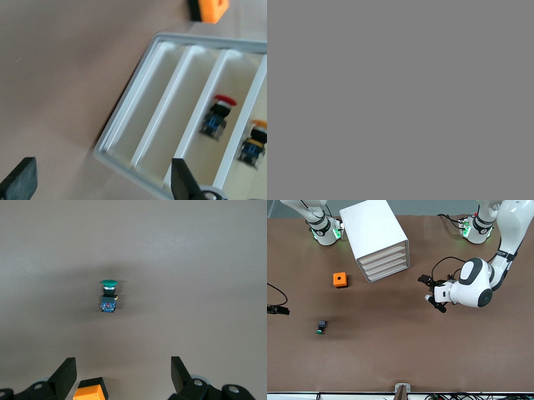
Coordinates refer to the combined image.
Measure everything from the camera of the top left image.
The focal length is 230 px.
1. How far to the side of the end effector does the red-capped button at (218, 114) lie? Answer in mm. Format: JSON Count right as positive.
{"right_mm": 187}
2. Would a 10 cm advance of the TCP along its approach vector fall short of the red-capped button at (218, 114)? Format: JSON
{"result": true}
